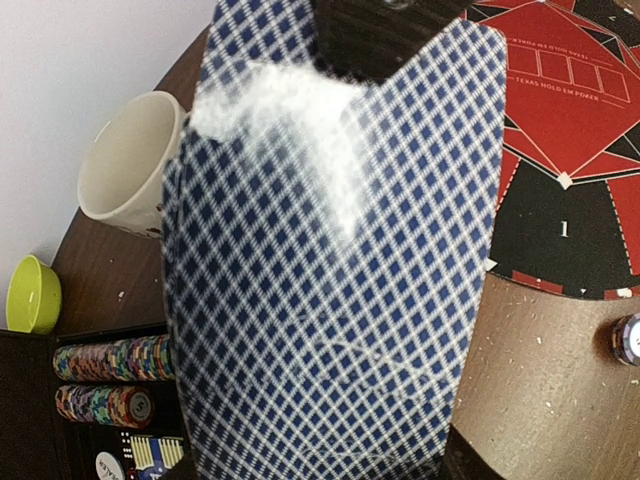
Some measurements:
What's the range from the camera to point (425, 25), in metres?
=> 0.048 metres.
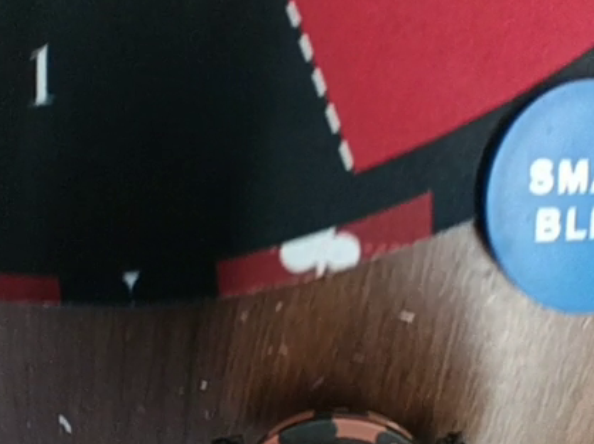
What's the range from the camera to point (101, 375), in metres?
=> 0.110 metres.
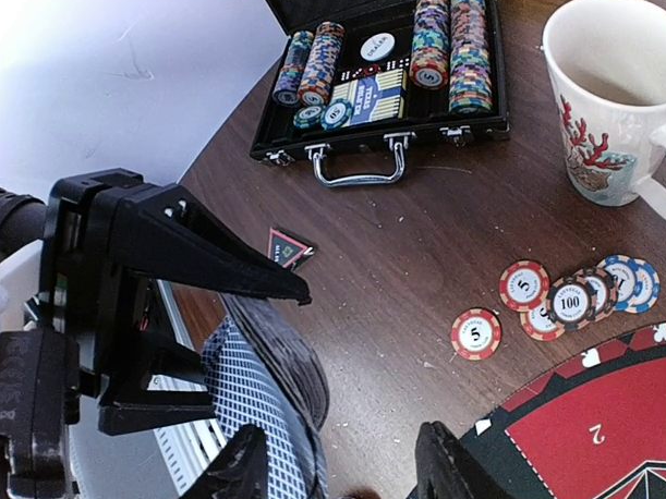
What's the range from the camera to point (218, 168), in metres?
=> 0.521 metres.
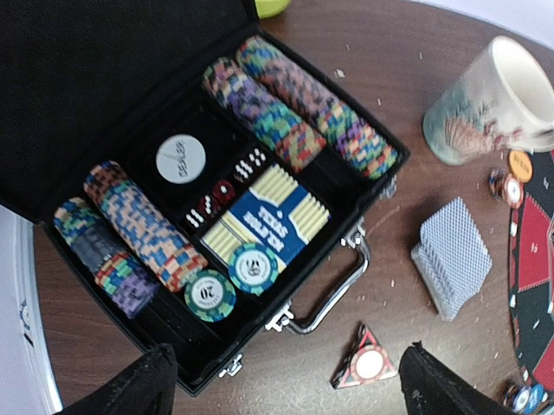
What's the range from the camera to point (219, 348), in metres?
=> 0.214 metres.
